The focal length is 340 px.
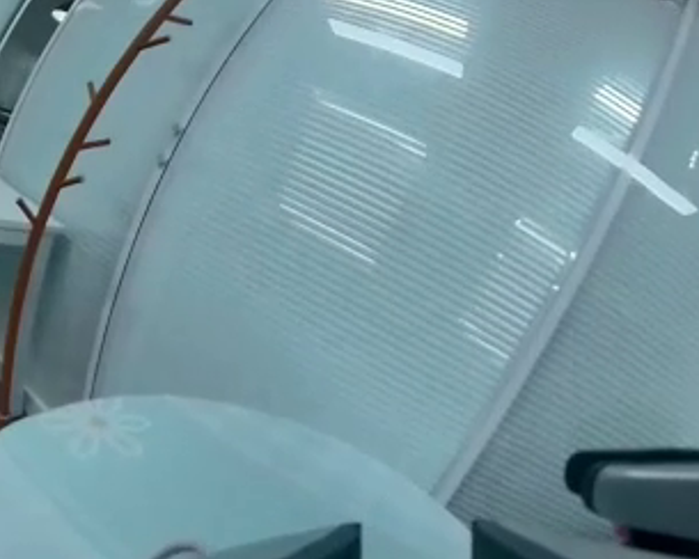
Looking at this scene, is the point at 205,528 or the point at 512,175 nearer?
the point at 205,528

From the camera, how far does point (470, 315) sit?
773 mm

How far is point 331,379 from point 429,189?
0.521 meters

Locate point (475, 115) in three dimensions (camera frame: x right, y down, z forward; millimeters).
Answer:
(296, -416, 815)

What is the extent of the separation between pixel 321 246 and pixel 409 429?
19.73 inches

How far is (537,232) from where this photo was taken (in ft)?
2.483

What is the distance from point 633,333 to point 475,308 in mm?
408

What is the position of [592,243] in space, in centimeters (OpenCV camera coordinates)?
(57.0, -10.9, 72.0)

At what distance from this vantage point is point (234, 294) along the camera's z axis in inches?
35.69

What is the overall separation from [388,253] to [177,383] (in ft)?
2.275

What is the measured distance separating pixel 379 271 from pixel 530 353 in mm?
410

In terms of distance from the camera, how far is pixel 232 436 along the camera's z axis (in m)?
0.562

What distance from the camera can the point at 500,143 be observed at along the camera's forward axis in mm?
795

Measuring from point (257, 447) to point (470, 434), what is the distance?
0.505 metres

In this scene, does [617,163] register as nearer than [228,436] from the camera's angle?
No

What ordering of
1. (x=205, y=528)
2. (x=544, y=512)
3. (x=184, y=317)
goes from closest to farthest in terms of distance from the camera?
(x=205, y=528)
(x=544, y=512)
(x=184, y=317)

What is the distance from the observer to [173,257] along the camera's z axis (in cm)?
95.7

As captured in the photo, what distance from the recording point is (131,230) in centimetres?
97.8

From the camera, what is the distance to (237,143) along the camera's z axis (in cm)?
94.2

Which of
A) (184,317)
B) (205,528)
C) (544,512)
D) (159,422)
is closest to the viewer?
(205,528)

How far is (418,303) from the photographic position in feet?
2.633

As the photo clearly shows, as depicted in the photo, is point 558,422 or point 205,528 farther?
point 558,422

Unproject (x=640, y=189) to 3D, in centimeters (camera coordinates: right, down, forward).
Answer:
(70.5, -26.5, 70.0)
